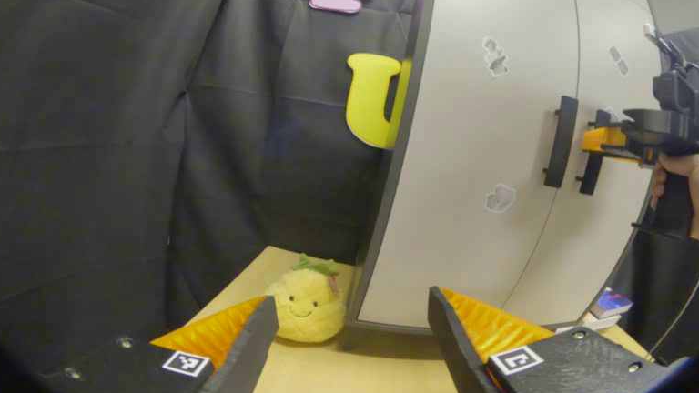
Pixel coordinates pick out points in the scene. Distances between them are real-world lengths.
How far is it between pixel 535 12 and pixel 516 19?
0.048m

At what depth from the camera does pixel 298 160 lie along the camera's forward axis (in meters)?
0.937

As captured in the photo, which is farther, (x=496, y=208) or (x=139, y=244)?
(x=139, y=244)

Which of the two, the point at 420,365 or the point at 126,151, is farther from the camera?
the point at 126,151

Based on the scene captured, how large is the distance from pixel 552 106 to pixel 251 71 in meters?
0.861

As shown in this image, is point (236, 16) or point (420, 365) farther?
point (236, 16)

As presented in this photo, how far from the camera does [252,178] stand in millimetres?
947

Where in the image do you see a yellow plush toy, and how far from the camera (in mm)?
[308, 303], 535 mm

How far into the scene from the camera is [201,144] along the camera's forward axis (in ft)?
2.867

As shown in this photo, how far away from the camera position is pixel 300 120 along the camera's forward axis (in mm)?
901

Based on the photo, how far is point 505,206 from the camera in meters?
0.405

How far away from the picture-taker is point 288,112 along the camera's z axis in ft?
2.931

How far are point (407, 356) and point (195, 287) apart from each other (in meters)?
0.879

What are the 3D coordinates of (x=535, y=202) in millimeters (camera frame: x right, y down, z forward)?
(295, 22, 397)

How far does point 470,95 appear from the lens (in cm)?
36.5

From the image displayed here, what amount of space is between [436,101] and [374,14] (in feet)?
2.379

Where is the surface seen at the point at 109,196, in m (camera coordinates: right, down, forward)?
(-0.626, 0.032, 0.574)

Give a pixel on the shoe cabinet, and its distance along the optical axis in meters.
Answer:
(488, 121), 0.372 meters

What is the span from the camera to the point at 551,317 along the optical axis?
0.457 metres
